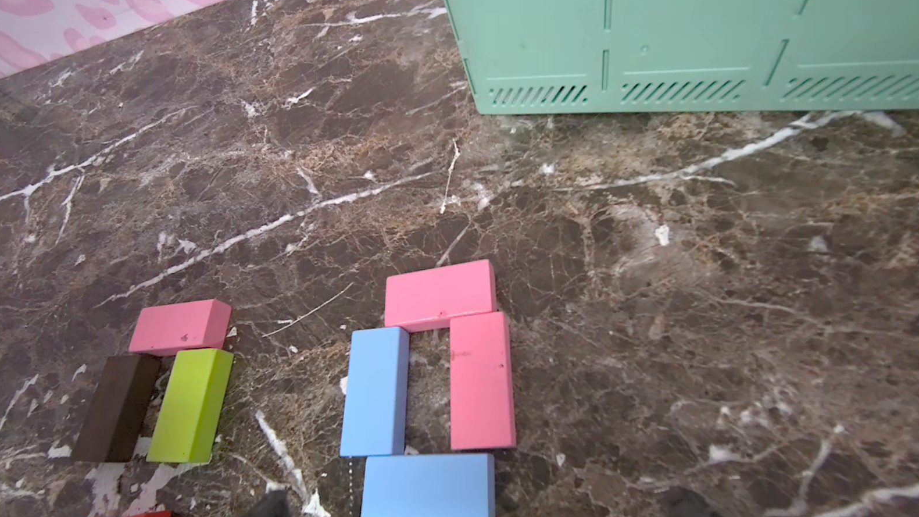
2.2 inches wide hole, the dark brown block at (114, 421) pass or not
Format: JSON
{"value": true}
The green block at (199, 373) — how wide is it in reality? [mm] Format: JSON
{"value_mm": 34}
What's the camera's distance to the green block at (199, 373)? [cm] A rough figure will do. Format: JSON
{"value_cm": 23}
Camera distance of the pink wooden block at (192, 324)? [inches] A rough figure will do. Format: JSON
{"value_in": 10}
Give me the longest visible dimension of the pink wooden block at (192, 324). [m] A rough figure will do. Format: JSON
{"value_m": 0.07}
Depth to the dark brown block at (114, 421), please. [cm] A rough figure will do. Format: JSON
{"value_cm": 24}
